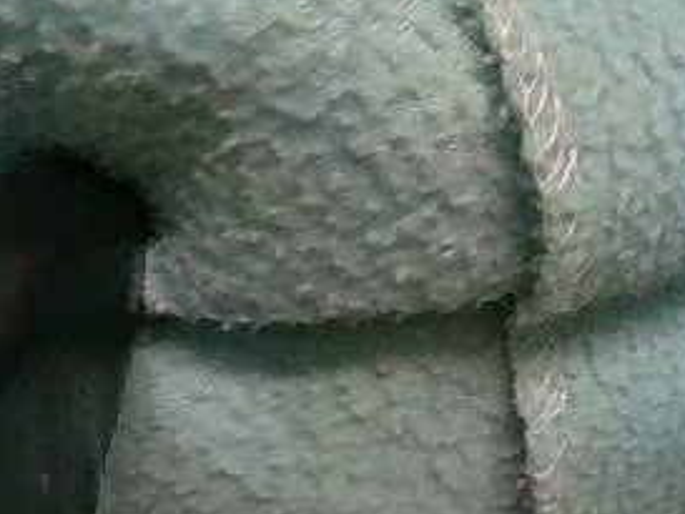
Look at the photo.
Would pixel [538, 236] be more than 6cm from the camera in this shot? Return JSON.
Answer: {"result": true}
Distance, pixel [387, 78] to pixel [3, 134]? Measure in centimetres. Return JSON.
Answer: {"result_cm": 2.9}
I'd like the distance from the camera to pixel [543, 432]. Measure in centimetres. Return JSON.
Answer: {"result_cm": 8.9}
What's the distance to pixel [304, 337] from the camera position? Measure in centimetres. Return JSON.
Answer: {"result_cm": 9.0}
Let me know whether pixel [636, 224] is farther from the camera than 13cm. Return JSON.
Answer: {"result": false}
